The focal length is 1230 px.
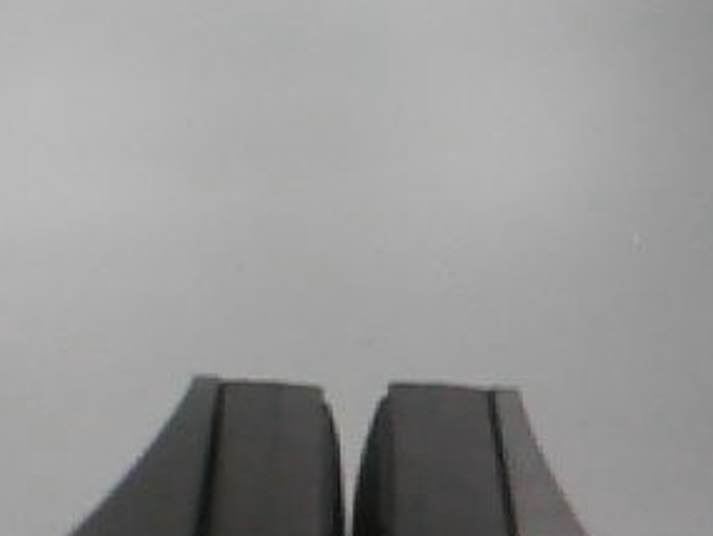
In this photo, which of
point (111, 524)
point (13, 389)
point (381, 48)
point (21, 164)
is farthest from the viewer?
point (381, 48)

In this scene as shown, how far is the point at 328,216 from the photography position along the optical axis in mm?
1328

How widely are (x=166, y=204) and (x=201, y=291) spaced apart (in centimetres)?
11.8

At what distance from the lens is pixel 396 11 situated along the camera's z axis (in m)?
1.535

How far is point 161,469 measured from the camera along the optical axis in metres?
0.106

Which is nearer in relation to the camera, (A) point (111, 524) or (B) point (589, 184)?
(A) point (111, 524)

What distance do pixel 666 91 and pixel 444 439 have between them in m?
1.478

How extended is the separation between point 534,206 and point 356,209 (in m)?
0.201

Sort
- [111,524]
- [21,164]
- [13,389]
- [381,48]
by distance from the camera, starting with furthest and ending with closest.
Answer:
1. [381,48]
2. [21,164]
3. [13,389]
4. [111,524]

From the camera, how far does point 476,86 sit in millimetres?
1476

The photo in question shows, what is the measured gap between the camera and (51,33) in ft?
4.678

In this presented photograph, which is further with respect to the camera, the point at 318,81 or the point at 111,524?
the point at 318,81

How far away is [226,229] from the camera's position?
1297 mm

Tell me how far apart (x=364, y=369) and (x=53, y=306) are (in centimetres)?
31.1

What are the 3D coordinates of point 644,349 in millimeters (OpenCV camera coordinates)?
(294, 83, 1287)

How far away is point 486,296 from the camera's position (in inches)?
51.05

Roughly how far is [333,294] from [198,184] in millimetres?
196

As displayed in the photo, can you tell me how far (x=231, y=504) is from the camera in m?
0.103

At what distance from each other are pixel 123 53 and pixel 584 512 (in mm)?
722

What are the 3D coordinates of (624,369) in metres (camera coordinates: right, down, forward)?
(0.270, 0.102, 1.268)

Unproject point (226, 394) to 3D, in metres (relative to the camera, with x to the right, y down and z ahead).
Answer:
(-0.012, 0.012, 0.116)

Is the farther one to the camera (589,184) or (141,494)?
(589,184)

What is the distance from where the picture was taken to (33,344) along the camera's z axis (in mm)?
1186
